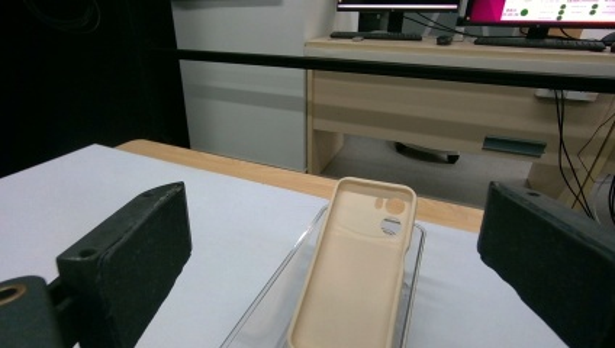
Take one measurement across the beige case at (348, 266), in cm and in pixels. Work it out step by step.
Physical size ≈ 7.8 cm
Edges: (313, 260), (402, 276)
Size in the image = sqrt((402 - 313)^2 + (276 - 260)^2) = 90 px
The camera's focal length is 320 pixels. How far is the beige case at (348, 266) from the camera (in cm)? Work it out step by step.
Distance from the camera = focal length * physical size / size in the image = 320 * 7.8 / 90 = 27.7 cm
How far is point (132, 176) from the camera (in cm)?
52.7
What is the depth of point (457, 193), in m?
1.68
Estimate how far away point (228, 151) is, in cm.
187.2
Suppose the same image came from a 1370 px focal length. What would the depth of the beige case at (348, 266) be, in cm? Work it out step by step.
Distance from the camera = focal length * physical size / size in the image = 1370 * 7.8 / 90 = 118.7 cm
